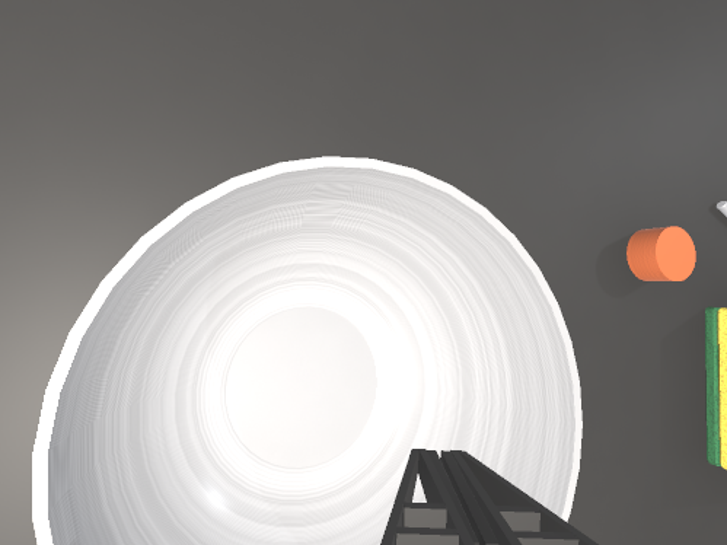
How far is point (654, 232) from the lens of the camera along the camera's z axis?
0.829ft

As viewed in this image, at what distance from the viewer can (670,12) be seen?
280mm

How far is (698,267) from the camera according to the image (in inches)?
11.15

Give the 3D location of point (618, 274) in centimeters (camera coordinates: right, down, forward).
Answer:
(13.8, -0.1, 26.0)

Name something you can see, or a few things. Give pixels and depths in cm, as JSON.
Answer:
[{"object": "bowl", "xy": [295, 383], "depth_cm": 18.8}, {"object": "cap", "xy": [662, 254], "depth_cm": 24.9}]

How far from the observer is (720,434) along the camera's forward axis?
27.5 cm

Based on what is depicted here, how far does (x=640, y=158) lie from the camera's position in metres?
0.268

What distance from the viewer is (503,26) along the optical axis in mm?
234

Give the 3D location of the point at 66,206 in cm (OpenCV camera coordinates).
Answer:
(-11.1, -2.5, 15.9)

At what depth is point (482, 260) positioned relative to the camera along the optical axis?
16.7 centimetres

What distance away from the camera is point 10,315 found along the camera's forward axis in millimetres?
153
